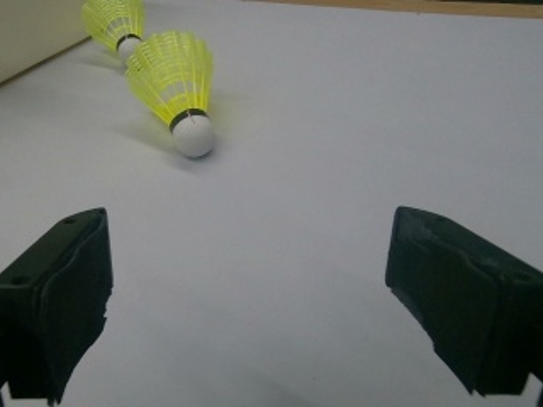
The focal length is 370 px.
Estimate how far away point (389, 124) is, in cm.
24.3
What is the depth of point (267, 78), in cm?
30.8
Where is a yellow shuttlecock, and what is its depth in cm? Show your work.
Location: (170, 63)
Edge pixels: (134, 94), (209, 94)
Span in the image = 209 - 134 = 75 px
Actual span ≈ 5.3 cm
Depth = focal length * actual span / span in the image = 370 * 5.3 / 75 = 26.1 cm
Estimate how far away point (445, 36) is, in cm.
32.7
